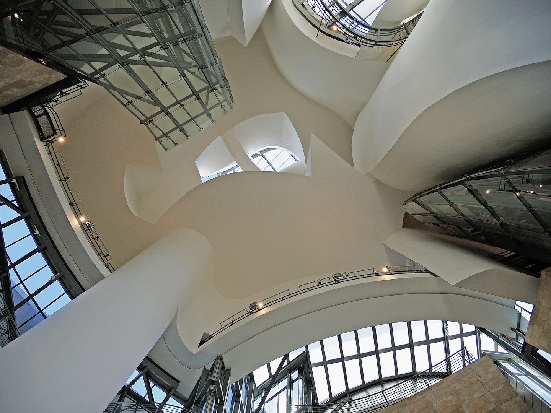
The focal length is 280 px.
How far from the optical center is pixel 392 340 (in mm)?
15023

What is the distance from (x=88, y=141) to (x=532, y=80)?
12.8 metres

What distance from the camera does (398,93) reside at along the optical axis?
726cm

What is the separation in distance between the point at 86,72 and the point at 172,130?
230 centimetres

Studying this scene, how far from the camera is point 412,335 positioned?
15010 millimetres

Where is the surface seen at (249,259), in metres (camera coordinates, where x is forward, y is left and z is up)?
(12.62, 1.18, -2.36)

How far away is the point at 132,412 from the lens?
891 centimetres

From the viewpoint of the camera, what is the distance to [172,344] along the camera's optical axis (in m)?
9.30

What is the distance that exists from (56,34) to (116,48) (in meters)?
0.94

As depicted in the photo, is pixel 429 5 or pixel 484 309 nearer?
pixel 429 5

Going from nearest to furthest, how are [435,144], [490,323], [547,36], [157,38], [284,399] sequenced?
1. [547,36]
2. [157,38]
3. [435,144]
4. [490,323]
5. [284,399]

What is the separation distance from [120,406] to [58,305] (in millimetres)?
3921

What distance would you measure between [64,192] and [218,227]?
555 cm

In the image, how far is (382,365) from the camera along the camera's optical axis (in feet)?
51.1

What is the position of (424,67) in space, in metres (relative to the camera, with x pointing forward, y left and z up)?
(6.23, -3.17, 2.97)

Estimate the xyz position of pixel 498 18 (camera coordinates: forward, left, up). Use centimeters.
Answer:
(479, -360, 305)

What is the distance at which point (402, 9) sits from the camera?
9793 millimetres

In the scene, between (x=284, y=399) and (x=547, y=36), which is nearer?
(x=547, y=36)

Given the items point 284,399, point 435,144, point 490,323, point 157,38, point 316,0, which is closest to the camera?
point 157,38

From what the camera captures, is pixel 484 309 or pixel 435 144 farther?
pixel 484 309

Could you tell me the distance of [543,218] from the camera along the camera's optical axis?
19.4 ft

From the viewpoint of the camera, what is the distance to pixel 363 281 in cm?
1020

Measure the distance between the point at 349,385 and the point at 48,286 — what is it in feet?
49.5
